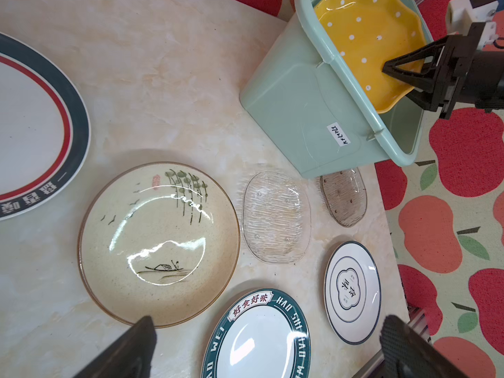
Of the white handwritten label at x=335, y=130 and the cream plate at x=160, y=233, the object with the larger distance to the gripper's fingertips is the white handwritten label.
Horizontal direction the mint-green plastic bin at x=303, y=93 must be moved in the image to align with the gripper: left.
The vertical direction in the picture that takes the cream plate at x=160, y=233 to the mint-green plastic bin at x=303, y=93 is up.
